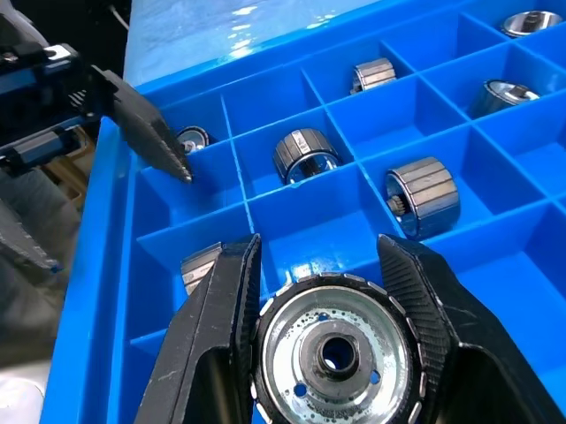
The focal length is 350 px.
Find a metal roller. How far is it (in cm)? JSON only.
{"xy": [305, 155], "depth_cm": 17.1}
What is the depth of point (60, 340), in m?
0.113
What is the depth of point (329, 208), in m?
0.171
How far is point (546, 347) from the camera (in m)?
0.124
